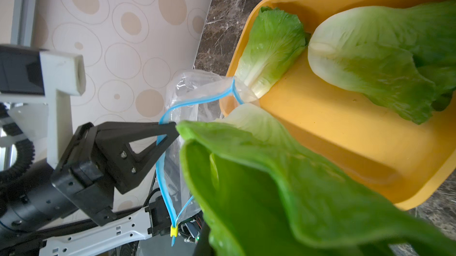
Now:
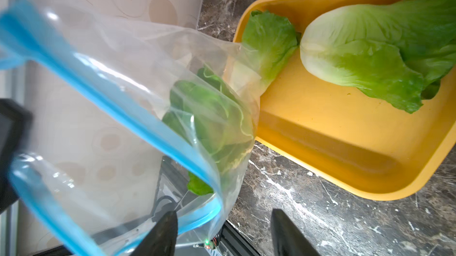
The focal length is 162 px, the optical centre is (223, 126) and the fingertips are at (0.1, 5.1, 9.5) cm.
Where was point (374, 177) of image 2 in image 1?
[374, 187]
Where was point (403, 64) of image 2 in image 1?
[416, 70]
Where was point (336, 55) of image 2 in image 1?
[345, 58]
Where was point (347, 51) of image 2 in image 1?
[357, 54]
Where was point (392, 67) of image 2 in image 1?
[403, 73]
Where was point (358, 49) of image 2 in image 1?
[368, 52]
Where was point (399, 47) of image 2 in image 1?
[413, 52]
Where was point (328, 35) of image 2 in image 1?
[339, 36]
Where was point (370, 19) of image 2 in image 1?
[384, 22]
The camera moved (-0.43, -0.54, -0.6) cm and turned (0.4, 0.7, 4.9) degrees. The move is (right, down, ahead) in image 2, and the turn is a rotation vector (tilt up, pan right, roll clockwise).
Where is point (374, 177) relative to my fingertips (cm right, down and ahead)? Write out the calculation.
Match in image 1: (374, 187)
Lens distortion: small
Without the rotation = (374, 187) rotated by (-0.4, -0.7, -4.9) degrees = (375, 175)
Shift in y = 175 - 177 = -2 px, too small to triangulate
Depth by eye ≈ 24.1 cm
Right of the camera ≈ 22.5 cm
Down from the camera ≈ 7.1 cm
Offset = (right, down, depth) - fingertips = (22.5, 7.1, 24.1) - (0.1, 5.1, 9.5) = (22.4, 2.0, 14.6) cm
Would closing now pinch that exact spot? no
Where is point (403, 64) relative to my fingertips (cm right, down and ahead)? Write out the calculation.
Match in image 1: (416, 70)
Lens distortion: small
Without the rotation = (416, 70) rotated by (-0.4, -0.7, -4.9) degrees = (405, 56)
Shift in y = 56 - 64 = -8 px, too small to triangulate
Depth by eye ≈ 16.4 cm
Right of the camera ≈ 18.3 cm
Down from the camera ≈ -5.9 cm
Offset = (right, down, depth) - fingertips = (18.3, -5.9, 16.4) - (0.1, 5.1, 9.5) = (18.2, -11.0, 6.9) cm
Would closing now pinch that exact spot? no
